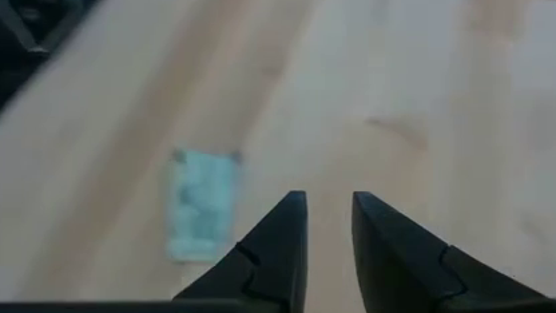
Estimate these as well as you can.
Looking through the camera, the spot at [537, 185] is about 21 centimeters away.
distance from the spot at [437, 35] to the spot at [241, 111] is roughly 14 centimeters
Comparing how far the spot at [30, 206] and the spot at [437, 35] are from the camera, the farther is the spot at [437, 35].
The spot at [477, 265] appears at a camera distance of 7 centimeters.
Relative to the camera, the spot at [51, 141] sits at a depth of 24 centimeters.
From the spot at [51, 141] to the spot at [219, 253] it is 12 centimeters.
